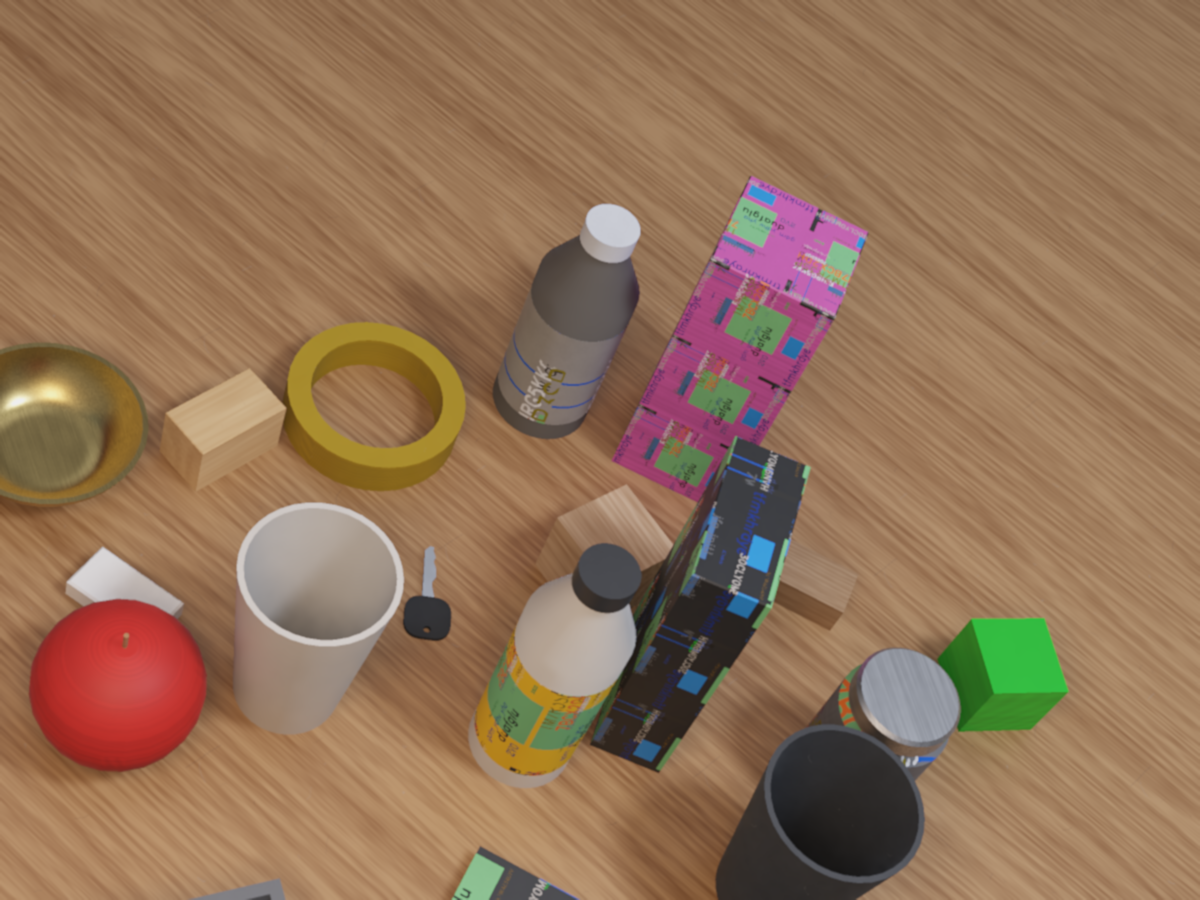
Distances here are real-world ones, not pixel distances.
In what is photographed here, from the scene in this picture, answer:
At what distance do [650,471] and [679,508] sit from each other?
2.8 cm

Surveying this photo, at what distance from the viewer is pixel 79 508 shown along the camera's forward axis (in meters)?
1.013

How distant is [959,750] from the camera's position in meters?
1.080

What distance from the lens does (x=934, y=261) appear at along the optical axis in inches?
51.44

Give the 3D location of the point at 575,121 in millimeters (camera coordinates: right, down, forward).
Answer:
(-17, -223, 1288)

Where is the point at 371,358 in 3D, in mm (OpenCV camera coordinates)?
(-134, -54, 1116)

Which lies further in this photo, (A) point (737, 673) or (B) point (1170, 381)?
(B) point (1170, 381)

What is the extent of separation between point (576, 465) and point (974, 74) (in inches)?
20.60

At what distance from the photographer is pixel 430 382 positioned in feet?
3.634

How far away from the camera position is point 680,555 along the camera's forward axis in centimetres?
95.7

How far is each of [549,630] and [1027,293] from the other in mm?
564

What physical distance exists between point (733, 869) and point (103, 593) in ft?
1.147

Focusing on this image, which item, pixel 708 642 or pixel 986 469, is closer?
pixel 708 642

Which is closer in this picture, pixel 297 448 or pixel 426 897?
pixel 426 897

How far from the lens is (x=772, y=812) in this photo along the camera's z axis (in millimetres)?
896

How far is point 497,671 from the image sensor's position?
0.948 m

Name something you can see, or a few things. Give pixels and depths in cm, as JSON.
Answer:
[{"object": "cube", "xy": [1004, 673], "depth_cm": 106.0}, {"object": "box", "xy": [703, 603], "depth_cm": 89.1}]

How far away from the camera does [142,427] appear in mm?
1018
